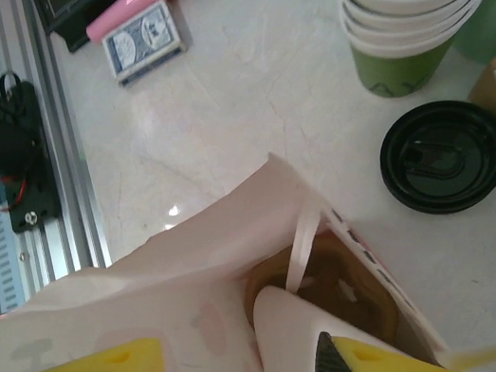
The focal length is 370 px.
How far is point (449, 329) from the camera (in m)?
0.306
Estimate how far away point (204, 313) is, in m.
0.249
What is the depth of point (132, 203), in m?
0.420
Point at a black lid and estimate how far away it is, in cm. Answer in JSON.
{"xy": [445, 151], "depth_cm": 30.4}
